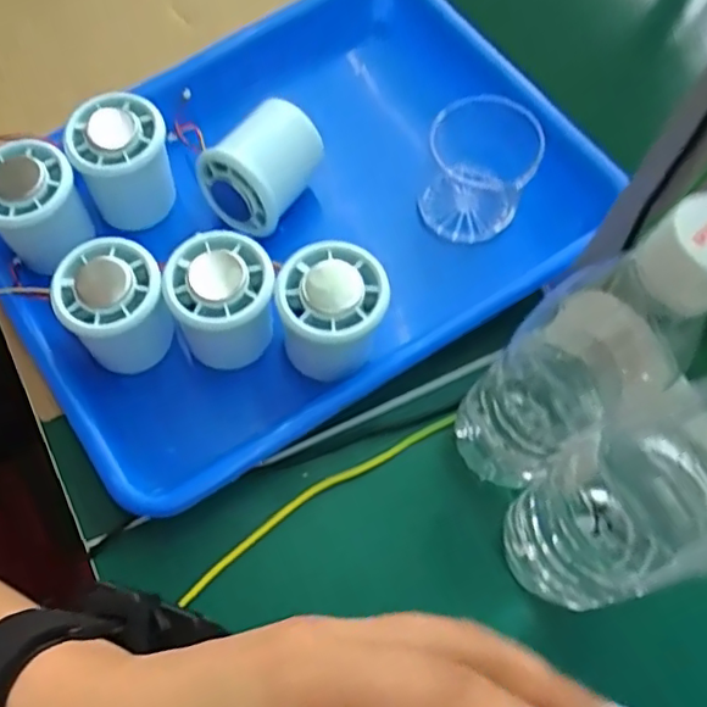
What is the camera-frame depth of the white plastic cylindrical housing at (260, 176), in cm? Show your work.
Edge pixels: (213, 211), (316, 127)
Physical size across the line of sight ≈ 7.7 cm
Size in the image = √((316 − 213)² + (211 − 127)²) = 133 px
Focal length ≈ 690 px
Distance = focal length × physical size ÷ size in the image = 690 × 7.7 ÷ 133 = 39.9 cm
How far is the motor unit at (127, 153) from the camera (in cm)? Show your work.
Edge pixels: (121, 92), (121, 231)
Physical size across the line of sight ≈ 8.2 cm
Size in the image = 231 − 92 = 139 px
Distance = focal length × physical size ÷ size in the image = 690 × 8.2 ÷ 139 = 40.7 cm
